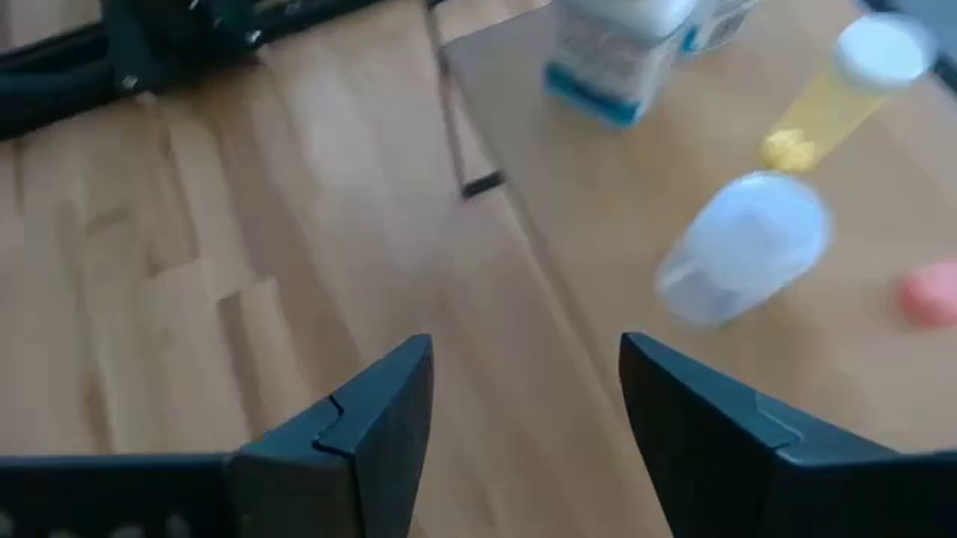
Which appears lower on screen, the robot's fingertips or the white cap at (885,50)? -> In the picture, the robot's fingertips appear lower than the white cap at (885,50).
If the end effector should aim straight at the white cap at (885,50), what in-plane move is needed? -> Roughly 0.117 m right and 0.068 m up.
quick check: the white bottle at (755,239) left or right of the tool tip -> That's right.
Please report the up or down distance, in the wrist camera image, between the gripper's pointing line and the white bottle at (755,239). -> About 0.015 m up.
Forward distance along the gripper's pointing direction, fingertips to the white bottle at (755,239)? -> 0.036 m forward.
